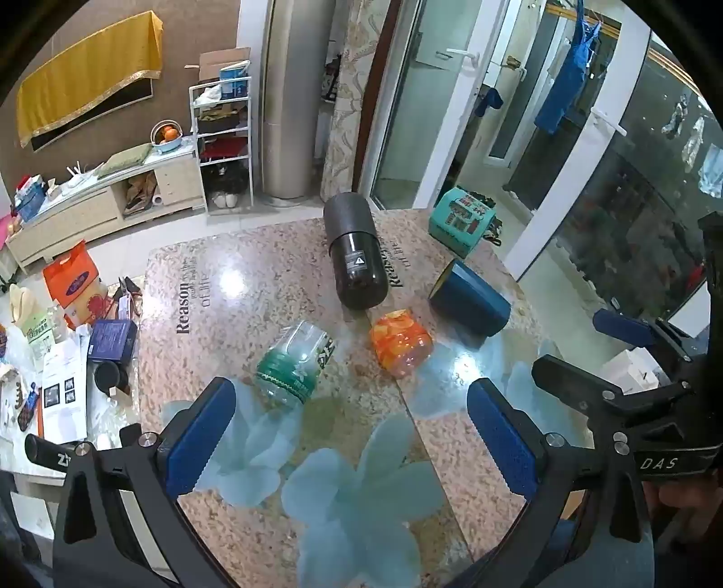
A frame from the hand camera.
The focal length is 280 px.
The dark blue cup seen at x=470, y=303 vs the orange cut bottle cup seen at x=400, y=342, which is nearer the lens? the orange cut bottle cup
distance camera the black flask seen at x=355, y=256 13.7 inches
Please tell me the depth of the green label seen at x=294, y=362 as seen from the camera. 10.2 inches
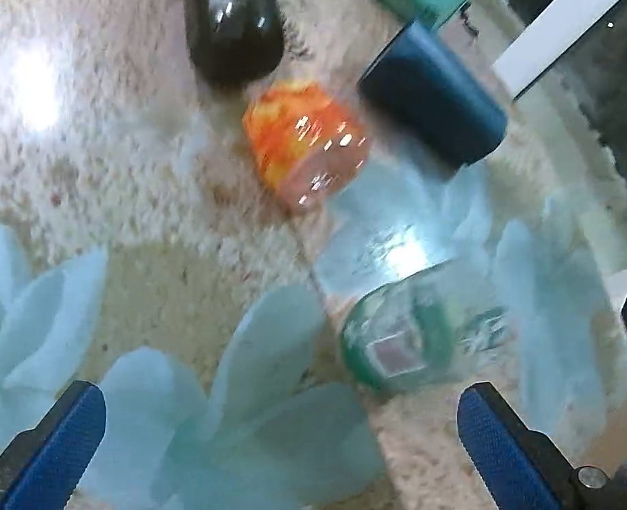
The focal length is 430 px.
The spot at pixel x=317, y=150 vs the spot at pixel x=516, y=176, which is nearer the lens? the spot at pixel x=317, y=150
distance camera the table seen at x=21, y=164 8.5 inches
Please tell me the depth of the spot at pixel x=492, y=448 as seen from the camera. 3.5 inches
